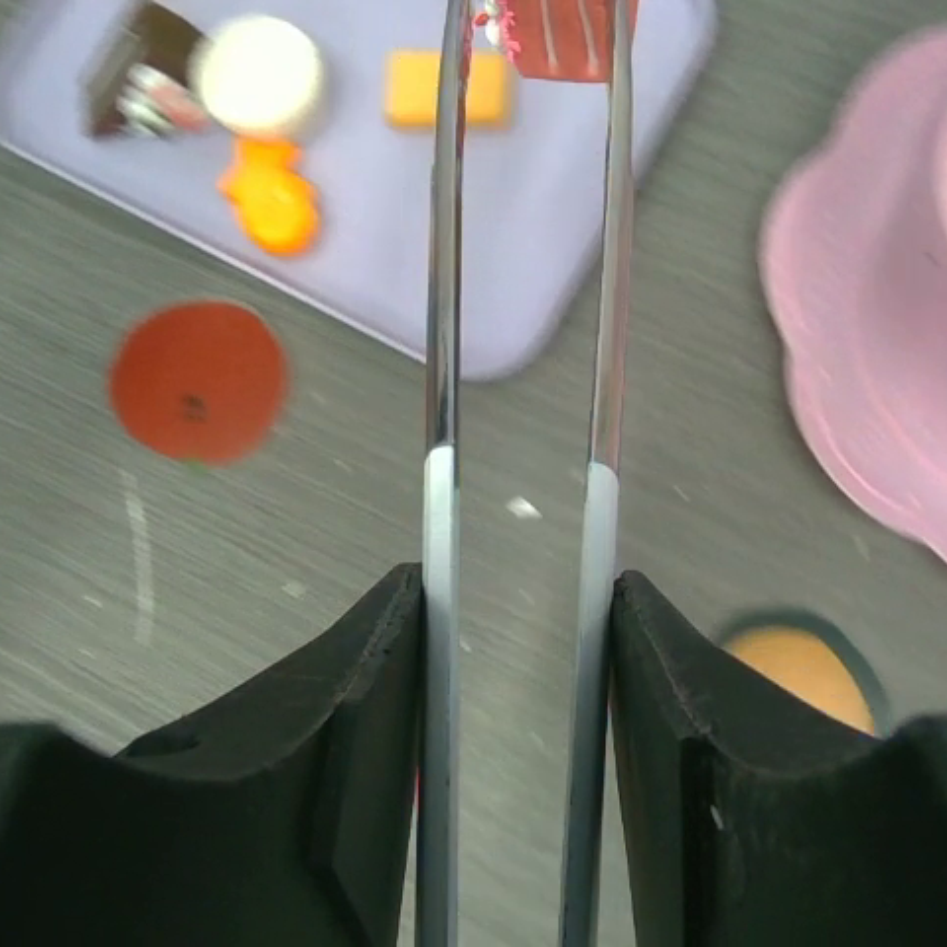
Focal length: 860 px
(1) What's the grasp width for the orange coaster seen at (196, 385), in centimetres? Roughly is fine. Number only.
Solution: 8
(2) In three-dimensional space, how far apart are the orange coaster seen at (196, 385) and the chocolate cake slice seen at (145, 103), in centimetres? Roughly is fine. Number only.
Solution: 13
